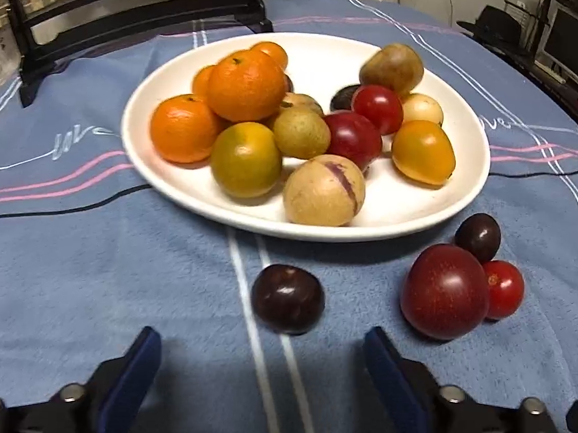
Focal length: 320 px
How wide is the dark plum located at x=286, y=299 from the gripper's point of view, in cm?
I'd say 3.1 cm.
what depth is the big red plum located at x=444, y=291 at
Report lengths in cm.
It's 10.8 cm away.
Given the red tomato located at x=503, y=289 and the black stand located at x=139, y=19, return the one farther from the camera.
I'd go with the black stand.
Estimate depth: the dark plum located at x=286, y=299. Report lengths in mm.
It's roughly 124 mm from the lens.
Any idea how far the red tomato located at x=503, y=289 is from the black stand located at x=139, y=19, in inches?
Looks like 19.4 in.
